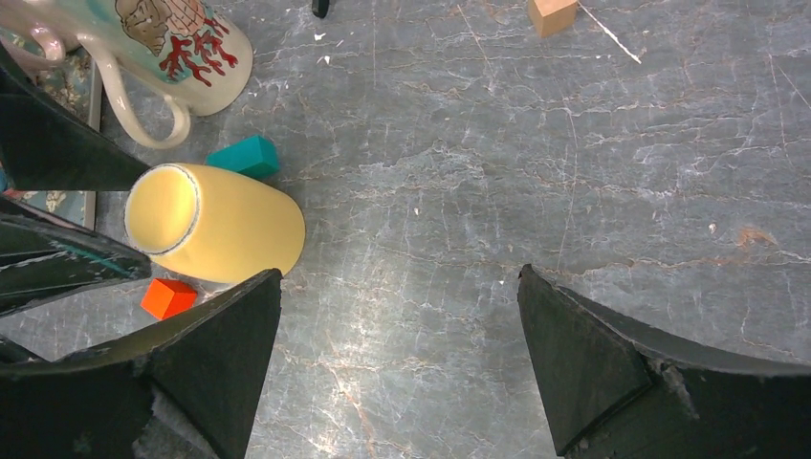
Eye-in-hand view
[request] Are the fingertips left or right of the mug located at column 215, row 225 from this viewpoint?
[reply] right
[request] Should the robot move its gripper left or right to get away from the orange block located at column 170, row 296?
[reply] right
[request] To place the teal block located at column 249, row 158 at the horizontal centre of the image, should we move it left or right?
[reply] right
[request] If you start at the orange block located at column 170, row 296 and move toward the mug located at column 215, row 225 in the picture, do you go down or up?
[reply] up
